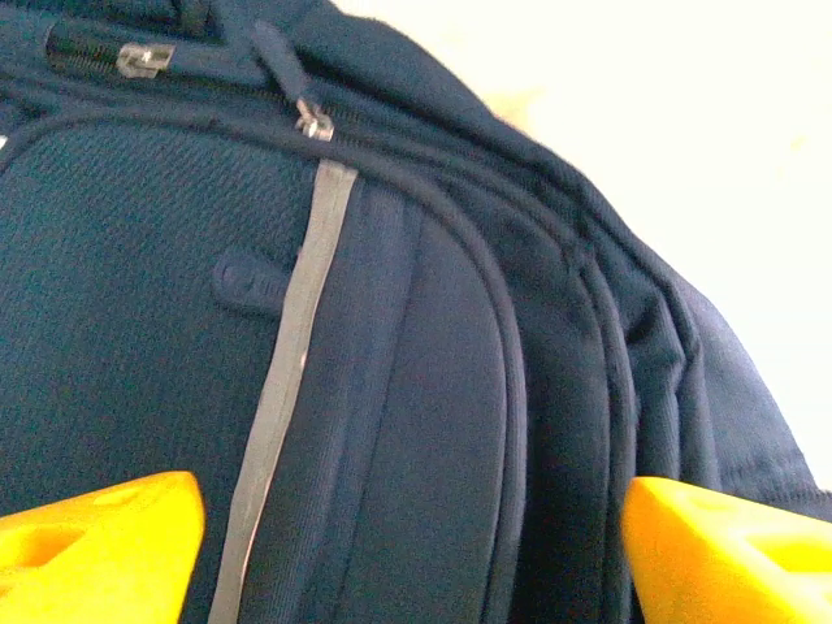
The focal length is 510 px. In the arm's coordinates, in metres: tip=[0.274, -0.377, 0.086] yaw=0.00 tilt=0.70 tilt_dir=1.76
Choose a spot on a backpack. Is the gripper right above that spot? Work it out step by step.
Backpack: pixel (299, 282)
Going straight down, the gripper lands at: (417, 497)
Error right in the image ≈ -0.027 m
Error up in the image ≈ 0.045 m
Image right, in the arm's axes = (cos(yaw), sin(yaw)) = (cos(0.00), sin(0.00)) = (1.000, 0.000)
Image up, in the arm's axes = (-sin(yaw), cos(yaw)) = (0.000, 1.000)
Move = error right · image right + error up · image up = -0.027 · (1.000, 0.000) + 0.045 · (0.000, 1.000) = (-0.027, 0.045) m
Target = tip + move = (0.274, -0.377) + (-0.027, 0.045) = (0.247, -0.332) m
Length of the move = √((-0.027)² + 0.045²) = 0.052 m
Lined up (within 0.02 m)? 0.052 ≥ 0.02, so no
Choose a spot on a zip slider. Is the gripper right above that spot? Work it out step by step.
Zip slider: pixel (139, 61)
Going straight down, the gripper lands at: (417, 497)
Error right in the image ≈ -0.080 m
Error up in the image ≈ 0.113 m
Image right, in the arm's axes = (cos(yaw), sin(yaw)) = (cos(0.00), sin(0.00)) = (1.000, 0.000)
Image up, in the arm's axes = (-sin(yaw), cos(yaw)) = (0.000, 1.000)
Move = error right · image right + error up · image up = -0.080 · (1.000, 0.000) + 0.113 · (0.000, 1.000) = (-0.080, 0.113) m
Target = tip + move = (0.274, -0.377) + (-0.080, 0.113) = (0.194, -0.264) m
Length of the move = √((-0.080)² + 0.113²) = 0.138 m
Lined up (within 0.02 m)? 0.138 ≥ 0.02, so no
